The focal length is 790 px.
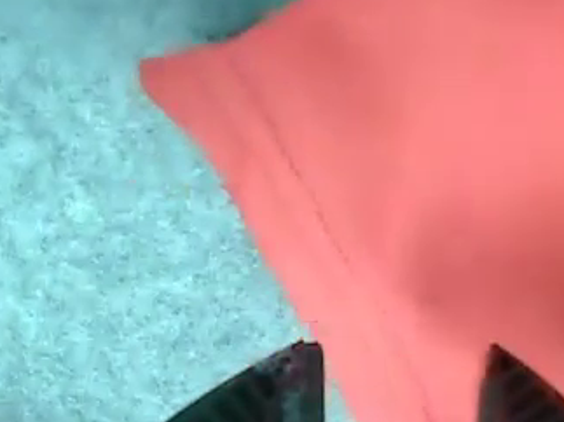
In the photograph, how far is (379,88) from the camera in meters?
0.136

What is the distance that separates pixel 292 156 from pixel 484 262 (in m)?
0.043

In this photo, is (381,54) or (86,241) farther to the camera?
(86,241)

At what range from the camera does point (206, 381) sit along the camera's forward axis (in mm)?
193

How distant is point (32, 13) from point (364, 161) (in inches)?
2.48

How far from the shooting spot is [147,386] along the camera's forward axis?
0.200 m

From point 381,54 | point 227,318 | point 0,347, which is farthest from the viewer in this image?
point 0,347

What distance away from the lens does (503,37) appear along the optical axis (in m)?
0.126

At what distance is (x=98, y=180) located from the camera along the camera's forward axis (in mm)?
163

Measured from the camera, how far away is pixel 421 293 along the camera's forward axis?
0.158 m

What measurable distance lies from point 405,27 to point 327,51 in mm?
14

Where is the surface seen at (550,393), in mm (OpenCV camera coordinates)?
(40, 27, 113)

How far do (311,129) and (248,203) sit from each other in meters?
0.023

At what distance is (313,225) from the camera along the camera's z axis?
157 mm

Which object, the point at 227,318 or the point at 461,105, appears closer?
the point at 461,105

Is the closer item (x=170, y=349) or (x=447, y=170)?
(x=447, y=170)

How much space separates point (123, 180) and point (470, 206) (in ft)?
0.226

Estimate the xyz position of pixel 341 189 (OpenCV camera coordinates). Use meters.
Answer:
(0.011, -0.004, 0.149)

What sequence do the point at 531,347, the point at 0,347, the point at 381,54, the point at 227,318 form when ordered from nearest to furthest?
the point at 381,54
the point at 531,347
the point at 227,318
the point at 0,347

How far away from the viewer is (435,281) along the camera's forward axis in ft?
0.511

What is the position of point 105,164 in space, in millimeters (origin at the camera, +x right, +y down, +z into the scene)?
(-34, -9, 160)

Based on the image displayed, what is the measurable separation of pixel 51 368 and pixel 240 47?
0.347 ft

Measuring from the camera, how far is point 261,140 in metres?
0.148
